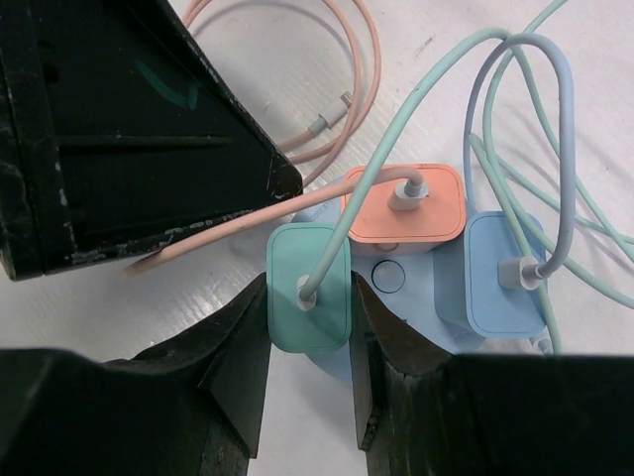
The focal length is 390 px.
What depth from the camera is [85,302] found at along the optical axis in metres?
0.203

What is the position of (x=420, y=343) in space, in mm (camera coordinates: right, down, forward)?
(20, 23, 83)

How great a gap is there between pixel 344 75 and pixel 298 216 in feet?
0.277

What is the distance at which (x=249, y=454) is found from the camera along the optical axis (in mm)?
109

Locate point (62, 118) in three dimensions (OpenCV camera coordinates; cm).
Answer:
(-5.3, -2.4, 7.8)

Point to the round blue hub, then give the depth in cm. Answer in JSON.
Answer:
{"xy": [386, 276], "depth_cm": 19.4}

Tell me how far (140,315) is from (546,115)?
24.0cm

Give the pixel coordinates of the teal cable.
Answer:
(426, 91)

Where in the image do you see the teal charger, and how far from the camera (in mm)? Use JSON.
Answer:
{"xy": [309, 327], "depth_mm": 131}

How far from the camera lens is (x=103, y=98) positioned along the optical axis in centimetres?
8.4

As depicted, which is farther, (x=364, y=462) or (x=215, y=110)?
(x=364, y=462)

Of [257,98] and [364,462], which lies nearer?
[364,462]

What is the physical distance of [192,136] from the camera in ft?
0.329

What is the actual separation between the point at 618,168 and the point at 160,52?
22.3 centimetres

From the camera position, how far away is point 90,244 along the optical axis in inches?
3.01

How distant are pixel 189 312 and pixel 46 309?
0.078 metres

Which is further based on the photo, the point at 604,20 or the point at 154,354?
the point at 604,20

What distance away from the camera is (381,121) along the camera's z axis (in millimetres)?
210

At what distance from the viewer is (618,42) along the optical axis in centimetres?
21.1

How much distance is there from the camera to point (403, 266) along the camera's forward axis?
7.65 inches
